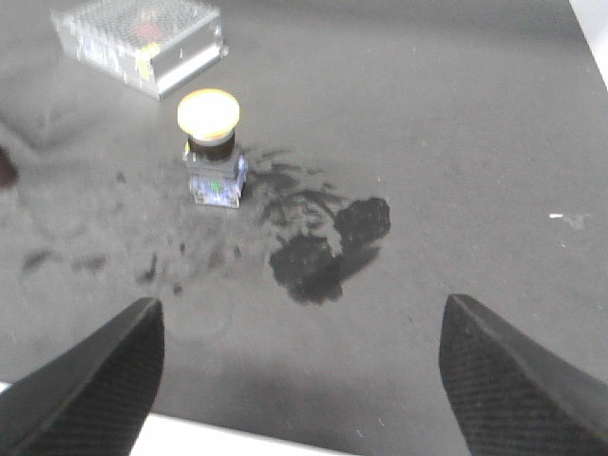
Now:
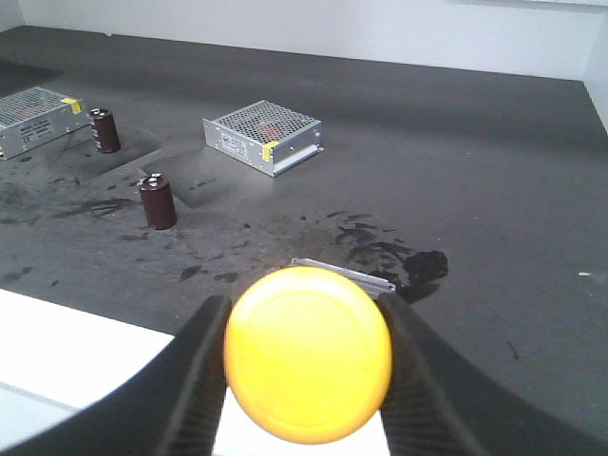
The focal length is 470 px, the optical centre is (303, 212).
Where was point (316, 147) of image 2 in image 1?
[218, 51]
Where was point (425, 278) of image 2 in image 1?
[361, 241]
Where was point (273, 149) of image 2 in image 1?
[152, 61]
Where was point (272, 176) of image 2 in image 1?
[157, 98]
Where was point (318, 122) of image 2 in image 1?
[217, 14]
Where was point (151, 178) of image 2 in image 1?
out of view
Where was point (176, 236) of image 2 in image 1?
[16, 203]
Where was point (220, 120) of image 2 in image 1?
[78, 15]
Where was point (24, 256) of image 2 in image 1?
out of view
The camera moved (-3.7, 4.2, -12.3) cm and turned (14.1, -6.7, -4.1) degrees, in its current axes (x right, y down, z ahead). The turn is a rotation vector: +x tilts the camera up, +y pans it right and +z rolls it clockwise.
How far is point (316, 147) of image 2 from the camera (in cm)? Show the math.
Same point in image 1: (218, 51)
Lens distortion: small
Without the rotation = (218, 51) rotated by (-14.1, 6.7, 4.1) degrees = (284, 170)
Disparity in x = 284 - 316 = -32 px
Pixels from centre = 284 - 303 = -19 px
Depth = (focal length * move right - pixels from centre * move ahead) / disparity = (470 * (-3.7) - (-19) * (-12.3)) / (-32) = (-1739 - 233.7) / (-32) = -1972.7 / (-32) = 61.6 cm
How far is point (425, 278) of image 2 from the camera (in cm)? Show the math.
Same point in image 1: (361, 241)
Lens distortion: small
Without the rotation = (361, 241) rotated by (-14.1, 6.7, 4.1) degrees = (416, 370)
Disparity in y = 370 - 278 = 92 px
Pixels from centre = 370 - 212 = 158 px
Depth = (focal length * move down - pixels from centre * move ahead) / disparity = (470 * 4.2 - 158 * (-12.3)) / 92 = (1974 - (-1943.4)) / 92 = 3917.4 / 92 = 42.6 cm
